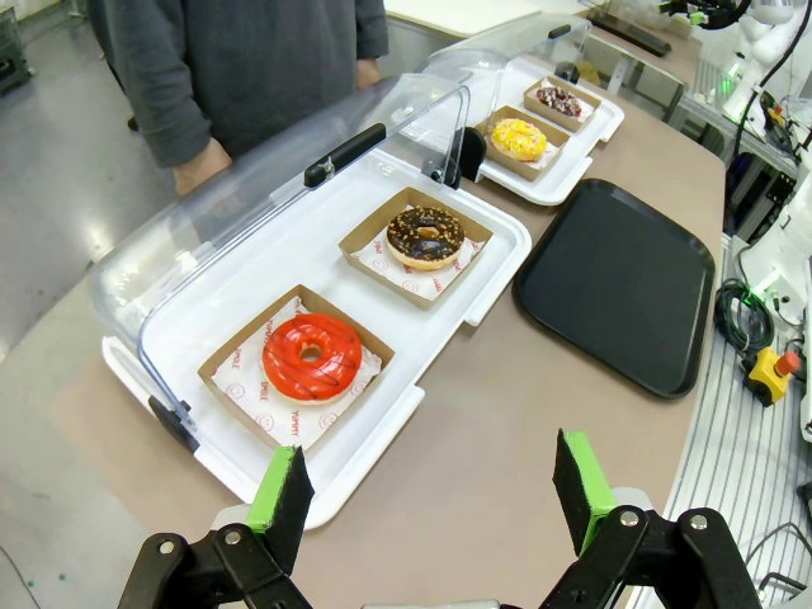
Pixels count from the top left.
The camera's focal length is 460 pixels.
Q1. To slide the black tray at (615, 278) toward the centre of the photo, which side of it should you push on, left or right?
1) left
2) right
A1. 2

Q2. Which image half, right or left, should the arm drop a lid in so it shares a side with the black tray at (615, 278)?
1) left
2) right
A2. 2

